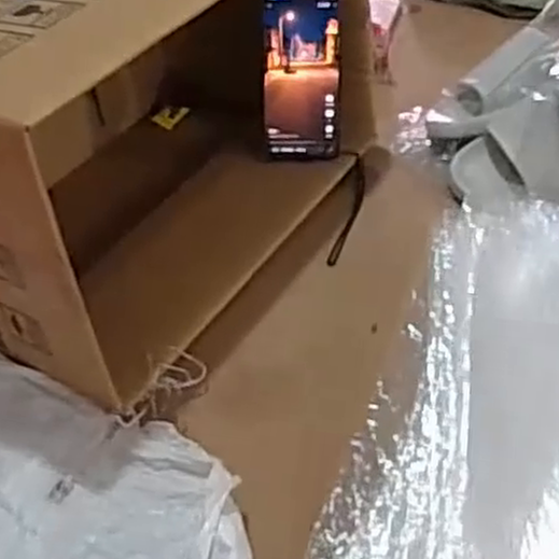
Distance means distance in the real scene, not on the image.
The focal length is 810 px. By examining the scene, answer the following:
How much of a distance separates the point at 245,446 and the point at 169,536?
8.3cm

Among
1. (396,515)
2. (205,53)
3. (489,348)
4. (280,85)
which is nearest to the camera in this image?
(396,515)

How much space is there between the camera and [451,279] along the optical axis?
0.615 metres

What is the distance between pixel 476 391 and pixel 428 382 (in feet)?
0.106

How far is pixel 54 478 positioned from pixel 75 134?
0.406 m

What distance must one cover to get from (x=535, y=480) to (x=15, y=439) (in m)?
0.366

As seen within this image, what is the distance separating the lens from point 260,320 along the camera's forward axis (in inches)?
26.68

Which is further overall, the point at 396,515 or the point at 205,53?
the point at 205,53

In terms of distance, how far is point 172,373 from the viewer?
61.6 centimetres

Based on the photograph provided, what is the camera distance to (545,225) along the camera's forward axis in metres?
0.647

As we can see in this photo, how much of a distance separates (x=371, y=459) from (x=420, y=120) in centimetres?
41.5

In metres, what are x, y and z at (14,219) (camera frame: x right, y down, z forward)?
(-0.167, -0.038, 0.505)

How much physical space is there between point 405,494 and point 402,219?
0.947 feet

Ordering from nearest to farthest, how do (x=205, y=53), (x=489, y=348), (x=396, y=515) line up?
1. (x=396, y=515)
2. (x=489, y=348)
3. (x=205, y=53)

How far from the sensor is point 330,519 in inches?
20.98

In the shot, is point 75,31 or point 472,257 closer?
point 75,31

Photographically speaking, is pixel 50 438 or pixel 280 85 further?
pixel 280 85

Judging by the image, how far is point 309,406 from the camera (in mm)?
607

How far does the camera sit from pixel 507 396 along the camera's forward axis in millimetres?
560

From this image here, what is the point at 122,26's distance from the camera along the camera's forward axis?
0.533 meters

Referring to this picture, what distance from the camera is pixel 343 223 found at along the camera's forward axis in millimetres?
757

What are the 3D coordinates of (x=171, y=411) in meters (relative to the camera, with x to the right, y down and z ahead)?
(-0.079, 0.096, 0.605)

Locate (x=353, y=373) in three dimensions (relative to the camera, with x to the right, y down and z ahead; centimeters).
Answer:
(5.6, 7.0, 62.5)
